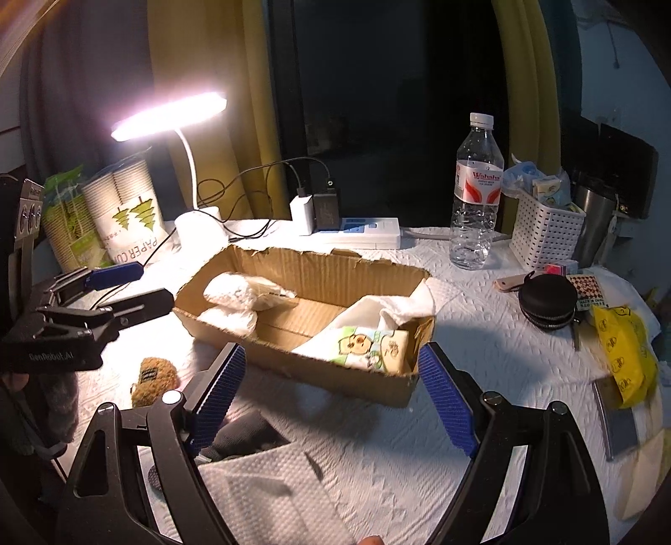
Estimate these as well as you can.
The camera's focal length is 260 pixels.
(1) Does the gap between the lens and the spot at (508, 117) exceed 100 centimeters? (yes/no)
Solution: no
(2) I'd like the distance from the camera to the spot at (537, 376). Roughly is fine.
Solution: 19 centimeters
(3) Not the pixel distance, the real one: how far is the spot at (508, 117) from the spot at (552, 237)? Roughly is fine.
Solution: 62 centimeters
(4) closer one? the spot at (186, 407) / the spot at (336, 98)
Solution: the spot at (186, 407)
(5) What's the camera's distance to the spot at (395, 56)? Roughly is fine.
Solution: 55 centimeters
